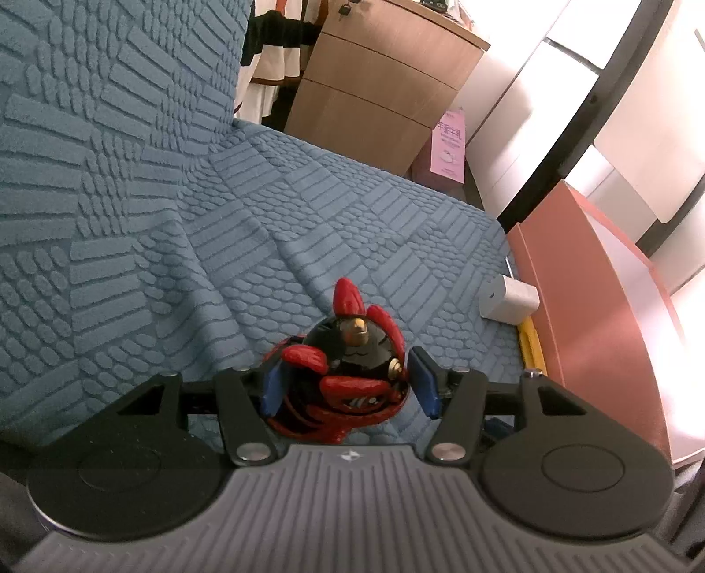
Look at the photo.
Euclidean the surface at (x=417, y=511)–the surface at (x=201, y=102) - 30.7 cm
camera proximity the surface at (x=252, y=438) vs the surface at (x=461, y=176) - the surface at (x=252, y=438)
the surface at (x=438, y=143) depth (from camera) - 111.8 cm
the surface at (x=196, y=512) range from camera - 4.1 cm
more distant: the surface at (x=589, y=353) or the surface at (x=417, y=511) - the surface at (x=589, y=353)
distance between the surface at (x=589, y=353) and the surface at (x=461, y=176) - 102.9 cm
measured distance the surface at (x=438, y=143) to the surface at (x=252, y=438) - 122.6 cm
